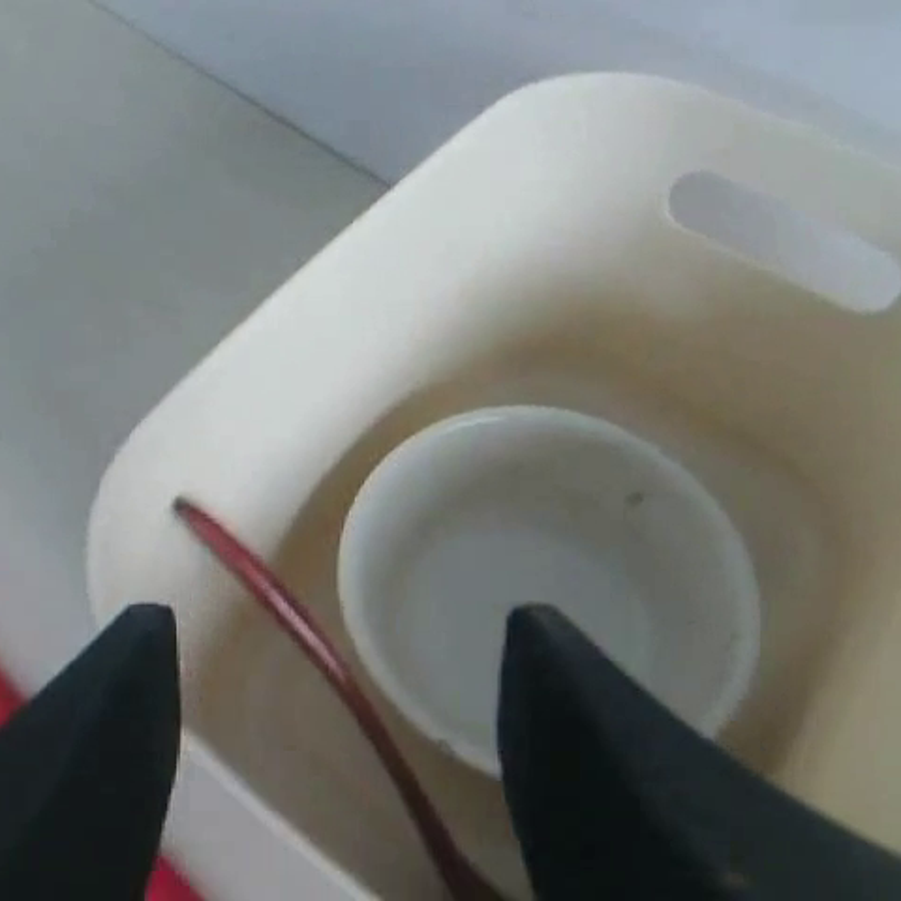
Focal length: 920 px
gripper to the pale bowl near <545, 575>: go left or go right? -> right
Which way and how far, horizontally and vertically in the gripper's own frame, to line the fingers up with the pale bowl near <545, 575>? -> right: 7.8 centimetres / down: 10.1 centimetres
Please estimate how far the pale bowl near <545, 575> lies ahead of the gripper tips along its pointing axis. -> ~19.7 centimetres
